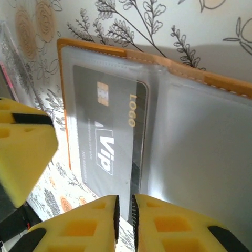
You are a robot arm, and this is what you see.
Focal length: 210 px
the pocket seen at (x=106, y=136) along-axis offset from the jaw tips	2.5 centimeters.
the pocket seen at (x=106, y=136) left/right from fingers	1.0 centimeters left.
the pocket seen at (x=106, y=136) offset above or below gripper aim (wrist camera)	2.2 centimeters up.
